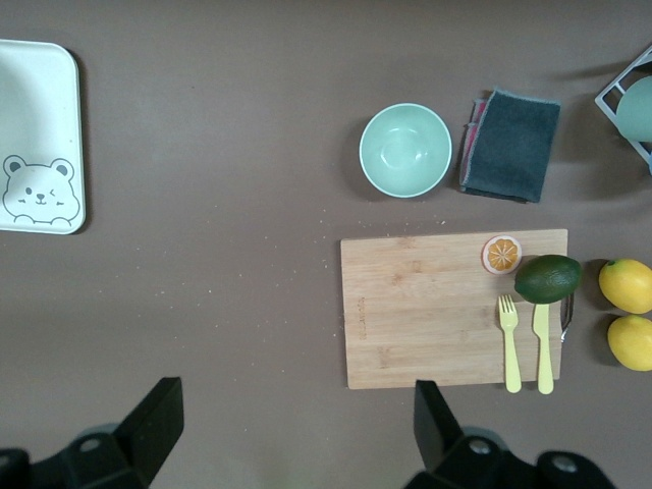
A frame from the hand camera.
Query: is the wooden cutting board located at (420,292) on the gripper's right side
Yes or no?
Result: Yes
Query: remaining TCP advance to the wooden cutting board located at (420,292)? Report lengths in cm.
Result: 41.5 cm more.
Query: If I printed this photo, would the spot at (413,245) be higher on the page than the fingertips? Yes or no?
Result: Yes.
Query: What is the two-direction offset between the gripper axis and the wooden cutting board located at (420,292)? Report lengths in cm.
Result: Go 15.0 cm to the right and 5.8 cm down.
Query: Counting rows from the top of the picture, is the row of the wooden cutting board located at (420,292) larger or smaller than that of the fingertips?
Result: The row number is smaller for the wooden cutting board located at (420,292).
